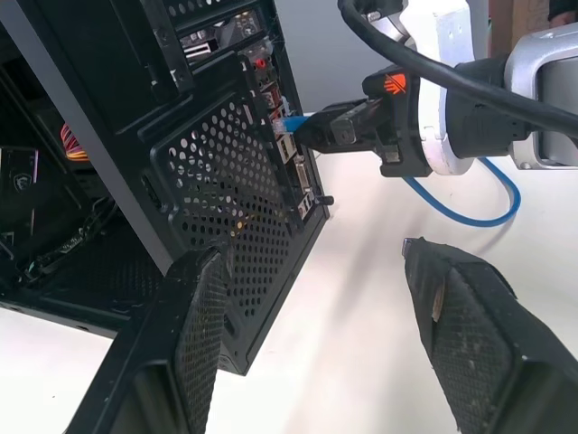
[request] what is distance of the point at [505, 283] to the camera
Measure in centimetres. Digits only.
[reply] 7.0
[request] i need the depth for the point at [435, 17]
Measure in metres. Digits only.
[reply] 0.152
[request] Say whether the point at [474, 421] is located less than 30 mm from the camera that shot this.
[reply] No.
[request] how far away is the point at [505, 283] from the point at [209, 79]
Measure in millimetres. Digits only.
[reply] 199
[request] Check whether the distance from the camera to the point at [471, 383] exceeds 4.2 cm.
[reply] Yes.
